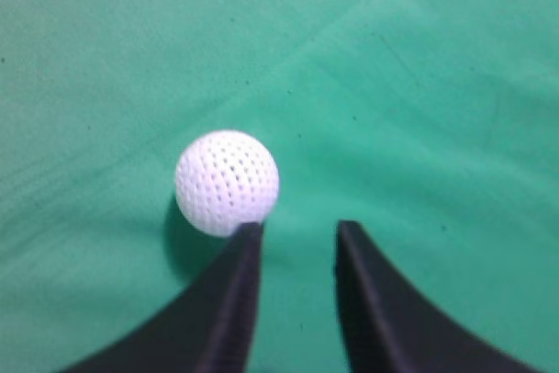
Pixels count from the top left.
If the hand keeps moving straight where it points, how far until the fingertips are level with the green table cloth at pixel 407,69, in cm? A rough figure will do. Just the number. 11
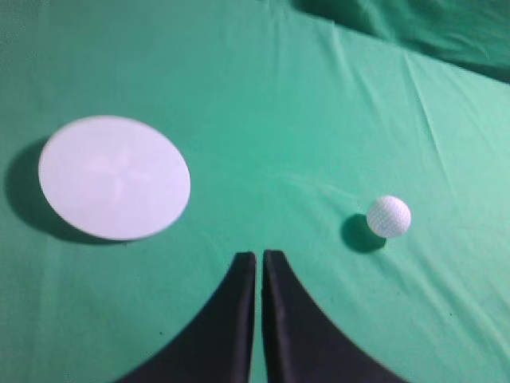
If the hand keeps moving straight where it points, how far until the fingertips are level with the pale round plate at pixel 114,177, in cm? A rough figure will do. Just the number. 20
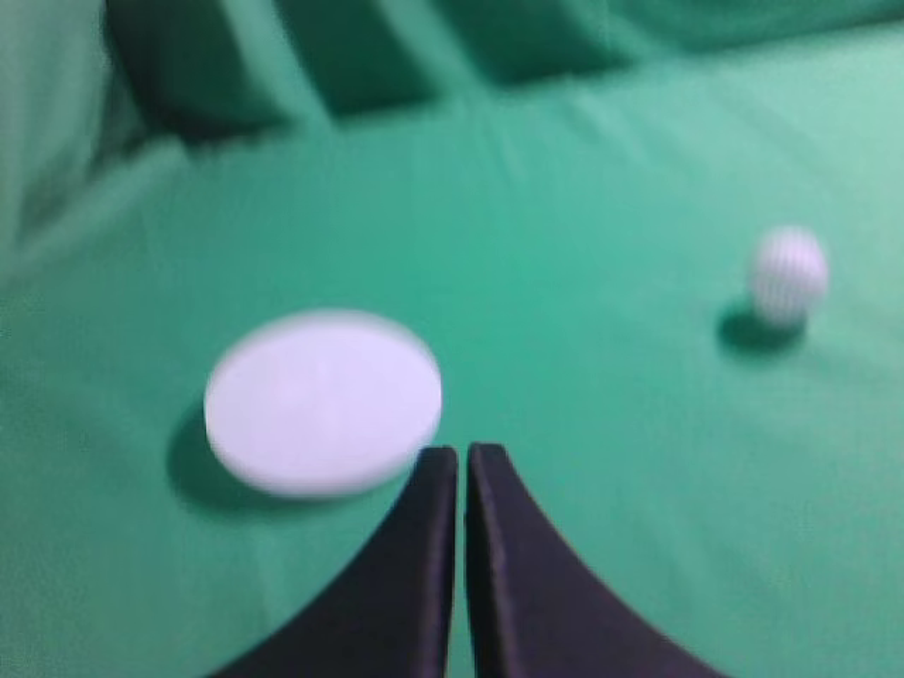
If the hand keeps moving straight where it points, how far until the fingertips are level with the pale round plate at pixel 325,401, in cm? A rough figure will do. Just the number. 21
